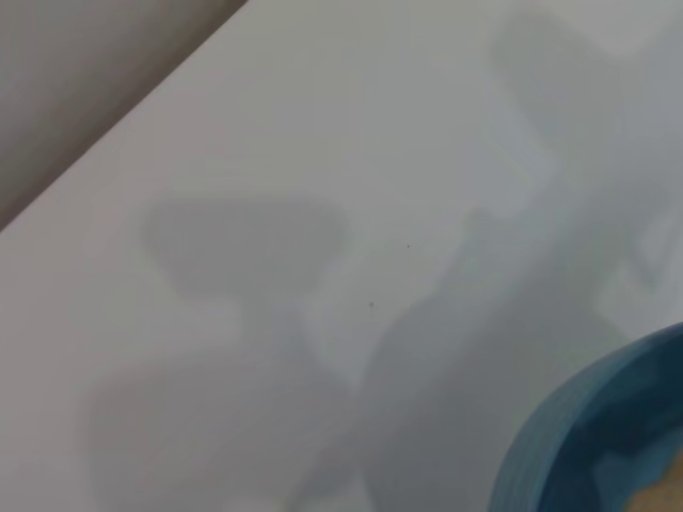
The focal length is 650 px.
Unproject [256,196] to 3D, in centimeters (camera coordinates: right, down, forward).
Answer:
(-4.3, -3.4, 35.6)

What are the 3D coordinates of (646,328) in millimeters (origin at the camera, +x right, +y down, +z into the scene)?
(155, 34, 327)

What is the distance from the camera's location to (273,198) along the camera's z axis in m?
0.355

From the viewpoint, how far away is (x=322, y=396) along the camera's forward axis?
320 mm

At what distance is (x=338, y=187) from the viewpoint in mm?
356

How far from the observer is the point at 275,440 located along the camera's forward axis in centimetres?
31.4

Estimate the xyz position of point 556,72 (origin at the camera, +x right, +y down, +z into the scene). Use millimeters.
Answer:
(127, -107, 374)

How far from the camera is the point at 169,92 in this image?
0.378 metres

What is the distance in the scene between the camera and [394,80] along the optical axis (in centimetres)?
37.6

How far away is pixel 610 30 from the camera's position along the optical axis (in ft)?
1.254

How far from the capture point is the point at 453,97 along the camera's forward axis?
14.62 inches

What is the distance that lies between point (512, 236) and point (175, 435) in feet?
0.652

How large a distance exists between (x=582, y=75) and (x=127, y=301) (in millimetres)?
281

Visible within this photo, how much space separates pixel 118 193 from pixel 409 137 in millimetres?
163

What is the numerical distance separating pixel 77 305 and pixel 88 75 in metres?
0.133

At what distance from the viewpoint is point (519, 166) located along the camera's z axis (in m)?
0.356

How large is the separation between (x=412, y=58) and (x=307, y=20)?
0.067 meters

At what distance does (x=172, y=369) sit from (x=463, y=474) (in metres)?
0.150
